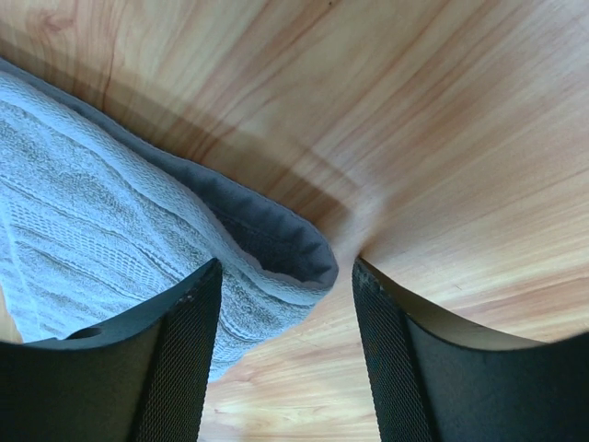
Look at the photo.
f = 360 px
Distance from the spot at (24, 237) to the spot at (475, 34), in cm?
approx 22.4 cm
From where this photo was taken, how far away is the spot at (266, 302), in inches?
Its depth is about 5.6 in.
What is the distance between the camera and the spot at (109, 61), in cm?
Its depth is about 10.9 cm.
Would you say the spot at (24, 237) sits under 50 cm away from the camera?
yep
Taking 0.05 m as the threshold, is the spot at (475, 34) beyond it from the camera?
yep
